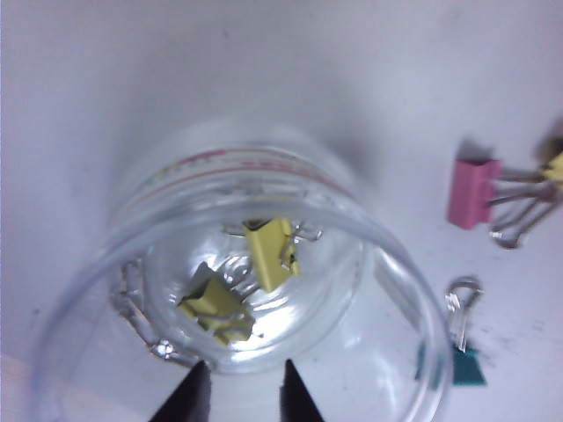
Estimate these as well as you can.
deeper of the spot at pixel (489, 325) and the spot at pixel (327, 62) - the spot at pixel (489, 325)
deeper object, the spot at pixel (194, 55) vs the spot at pixel (470, 138) - the spot at pixel (470, 138)
the spot at pixel (474, 369) observed depth - 17.8 centimetres
the spot at pixel (407, 302) or the spot at pixel (40, 171) farther away - the spot at pixel (407, 302)
distance between the spot at pixel (327, 62) and the spot at pixel (474, 369) - 14.5 centimetres
